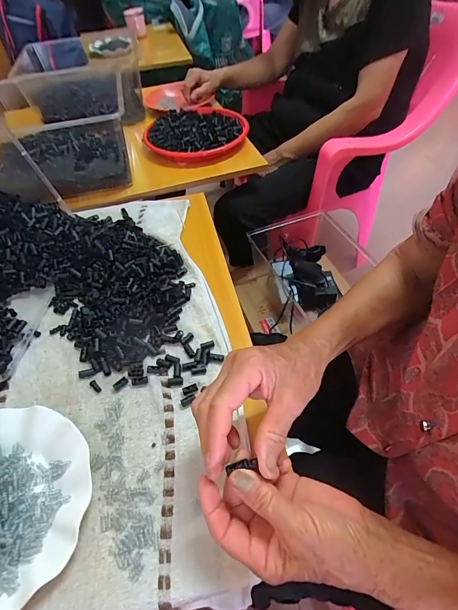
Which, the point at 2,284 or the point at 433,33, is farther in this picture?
the point at 433,33

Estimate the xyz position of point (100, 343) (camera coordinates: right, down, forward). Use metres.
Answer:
(-0.163, 0.049, 0.434)

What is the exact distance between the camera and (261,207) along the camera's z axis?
0.82 m

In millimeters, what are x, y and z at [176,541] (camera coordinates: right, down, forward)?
(-48, 218, 315)

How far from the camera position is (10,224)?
51.7 centimetres

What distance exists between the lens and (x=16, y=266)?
0.51 m

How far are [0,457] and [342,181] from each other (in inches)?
34.02

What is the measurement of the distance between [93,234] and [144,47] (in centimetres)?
146.6

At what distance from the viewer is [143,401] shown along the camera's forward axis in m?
0.40

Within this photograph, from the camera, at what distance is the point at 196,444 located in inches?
14.53

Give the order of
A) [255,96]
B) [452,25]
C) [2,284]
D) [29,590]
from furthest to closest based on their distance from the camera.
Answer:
[255,96], [452,25], [2,284], [29,590]

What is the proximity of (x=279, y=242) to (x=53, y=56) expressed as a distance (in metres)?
0.96

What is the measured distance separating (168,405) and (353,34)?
0.88 m

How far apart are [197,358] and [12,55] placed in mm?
1202

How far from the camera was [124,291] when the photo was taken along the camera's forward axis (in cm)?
48.0

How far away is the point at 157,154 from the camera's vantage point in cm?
74.8

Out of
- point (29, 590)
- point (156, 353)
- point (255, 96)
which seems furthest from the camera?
point (255, 96)

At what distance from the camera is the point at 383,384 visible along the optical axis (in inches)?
16.31

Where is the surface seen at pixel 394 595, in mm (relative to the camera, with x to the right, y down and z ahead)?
(116, 204, 241)

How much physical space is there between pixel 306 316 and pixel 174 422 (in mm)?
495

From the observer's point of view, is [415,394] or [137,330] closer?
[415,394]

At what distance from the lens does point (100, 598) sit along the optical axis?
0.29 metres

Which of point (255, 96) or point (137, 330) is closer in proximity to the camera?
point (137, 330)
